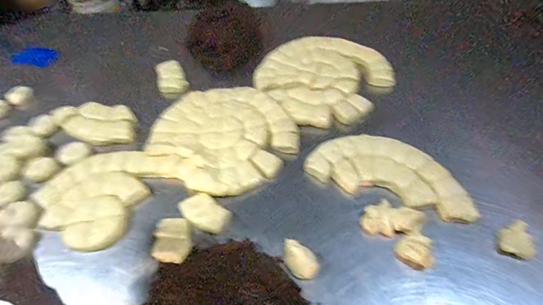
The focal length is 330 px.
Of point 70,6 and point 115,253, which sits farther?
point 70,6

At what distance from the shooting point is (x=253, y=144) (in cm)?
75.5

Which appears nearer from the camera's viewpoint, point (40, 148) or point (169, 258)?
point (169, 258)

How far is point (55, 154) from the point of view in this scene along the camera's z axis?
0.77m

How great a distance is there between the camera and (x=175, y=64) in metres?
0.96

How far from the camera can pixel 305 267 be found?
0.57 m

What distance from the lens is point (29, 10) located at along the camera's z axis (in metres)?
1.47

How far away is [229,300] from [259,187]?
0.24m

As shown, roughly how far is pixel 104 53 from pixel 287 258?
5.396 feet

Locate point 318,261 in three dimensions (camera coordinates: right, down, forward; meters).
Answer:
(0.083, 0.192, 0.571)

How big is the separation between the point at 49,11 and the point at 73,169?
1235mm

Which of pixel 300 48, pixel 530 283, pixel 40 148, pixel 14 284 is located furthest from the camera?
pixel 300 48

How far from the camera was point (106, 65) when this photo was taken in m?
1.73

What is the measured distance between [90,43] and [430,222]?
1.78m

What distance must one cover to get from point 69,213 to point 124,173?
0.423ft

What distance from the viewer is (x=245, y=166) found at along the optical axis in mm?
718

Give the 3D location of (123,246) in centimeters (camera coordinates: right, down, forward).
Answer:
(-28.9, 18.4, 63.7)

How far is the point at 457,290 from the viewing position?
54.2 centimetres

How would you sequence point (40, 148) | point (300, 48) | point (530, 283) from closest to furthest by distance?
1. point (530, 283)
2. point (40, 148)
3. point (300, 48)

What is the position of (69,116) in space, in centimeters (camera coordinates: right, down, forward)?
(-52.4, -9.4, 84.3)

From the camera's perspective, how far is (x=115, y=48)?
176.0 centimetres

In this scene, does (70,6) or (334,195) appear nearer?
(334,195)

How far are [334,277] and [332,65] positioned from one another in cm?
58.2
